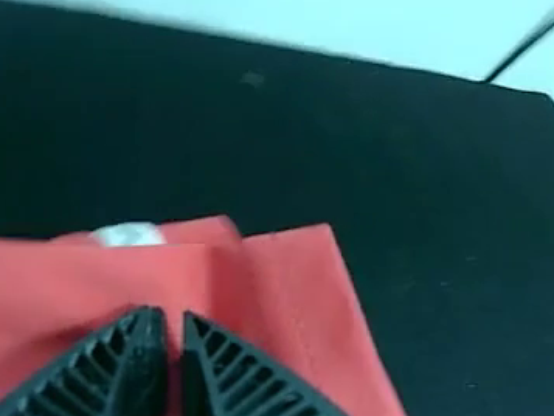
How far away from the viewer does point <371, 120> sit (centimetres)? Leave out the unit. 27.4
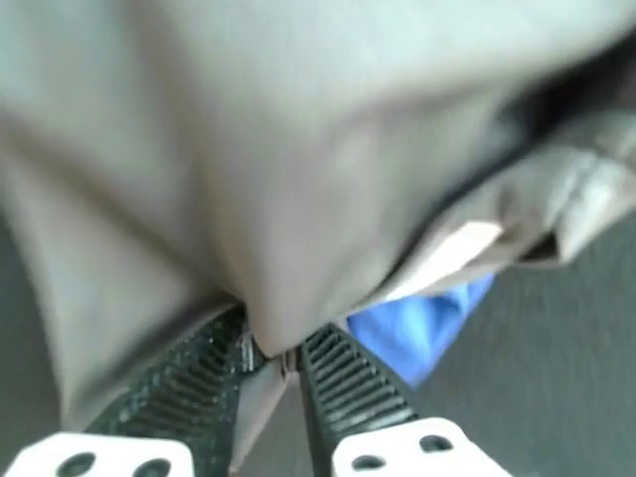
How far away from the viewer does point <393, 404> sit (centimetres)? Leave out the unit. 10.4
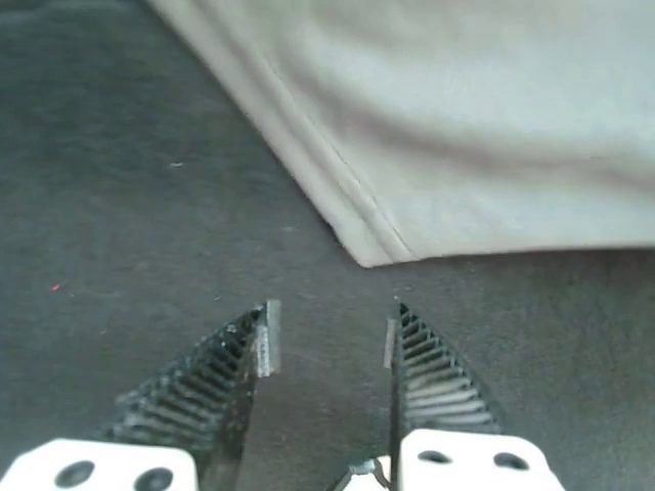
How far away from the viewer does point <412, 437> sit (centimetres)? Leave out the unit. 7.8
